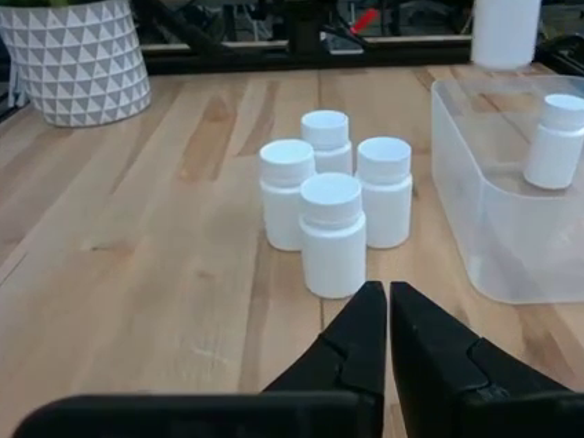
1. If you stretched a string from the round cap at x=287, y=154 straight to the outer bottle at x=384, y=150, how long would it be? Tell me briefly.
6.4 cm
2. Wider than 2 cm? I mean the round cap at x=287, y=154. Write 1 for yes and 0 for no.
1
